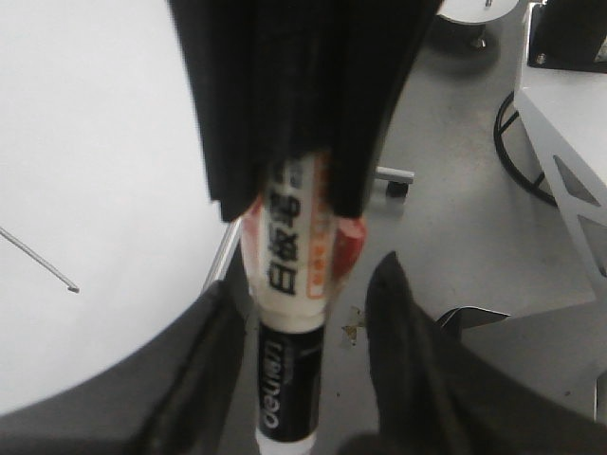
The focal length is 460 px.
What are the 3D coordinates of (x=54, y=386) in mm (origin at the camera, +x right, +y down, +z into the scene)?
(-173, 125, 326)

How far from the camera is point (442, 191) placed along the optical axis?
1.30 metres

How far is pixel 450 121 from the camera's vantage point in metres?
1.42

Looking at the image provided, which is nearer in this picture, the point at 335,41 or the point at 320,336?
the point at 335,41

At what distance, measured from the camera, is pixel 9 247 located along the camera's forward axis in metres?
0.31

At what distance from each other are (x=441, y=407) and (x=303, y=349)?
2.7 centimetres

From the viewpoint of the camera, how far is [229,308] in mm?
104

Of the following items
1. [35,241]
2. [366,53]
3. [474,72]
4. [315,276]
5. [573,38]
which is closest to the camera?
[366,53]

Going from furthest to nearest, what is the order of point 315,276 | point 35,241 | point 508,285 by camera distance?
point 508,285, point 35,241, point 315,276

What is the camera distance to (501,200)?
1.26 meters

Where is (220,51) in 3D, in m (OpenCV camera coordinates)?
(-0.012, -0.023, 0.069)

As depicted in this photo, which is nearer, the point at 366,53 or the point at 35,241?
the point at 366,53

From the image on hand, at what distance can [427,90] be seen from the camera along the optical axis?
148.8 cm

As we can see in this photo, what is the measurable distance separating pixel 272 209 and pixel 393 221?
121.0 cm

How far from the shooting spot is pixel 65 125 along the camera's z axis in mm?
338

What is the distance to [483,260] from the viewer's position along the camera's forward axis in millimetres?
1183

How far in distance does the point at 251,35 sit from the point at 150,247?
33.9 cm

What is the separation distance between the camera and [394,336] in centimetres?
10.2

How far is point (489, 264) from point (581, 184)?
0.80 metres

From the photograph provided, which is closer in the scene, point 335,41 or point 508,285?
point 335,41

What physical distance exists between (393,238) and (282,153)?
1192 millimetres

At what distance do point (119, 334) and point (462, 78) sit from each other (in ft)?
4.61

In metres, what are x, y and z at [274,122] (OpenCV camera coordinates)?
(-0.005, -0.013, 0.072)
